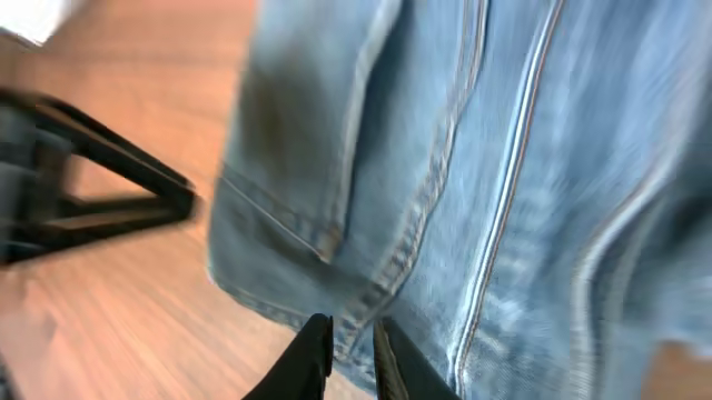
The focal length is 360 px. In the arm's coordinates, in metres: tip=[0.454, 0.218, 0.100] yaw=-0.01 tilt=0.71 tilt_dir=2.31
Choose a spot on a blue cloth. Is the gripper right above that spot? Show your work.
Blue cloth: at (463, 193)
Spot straight below the gripper: (458, 279)
Gap right in the image ≈ 0.004 m
Gap up in the image ≈ 0.045 m
Image right, in the arm's axes = (cos(yaw), sin(yaw)) = (cos(-0.01), sin(-0.01)) = (1.000, -0.010)
Image up, in the arm's axes = (-sin(yaw), cos(yaw)) = (0.010, 1.000)
Move = gap right × image right + gap up × image up = 0.004 × (1.000, -0.010) + 0.045 × (0.010, 1.000) = (0.004, 0.045) m
Target = tip + move = (0.454, 0.218) + (0.004, 0.045) = (0.458, 0.263) m
Length of the move = √(0.004² + 0.045²) = 0.045 m
Lined up (within 0.02 m)? 0.045 ≥ 0.02, so no
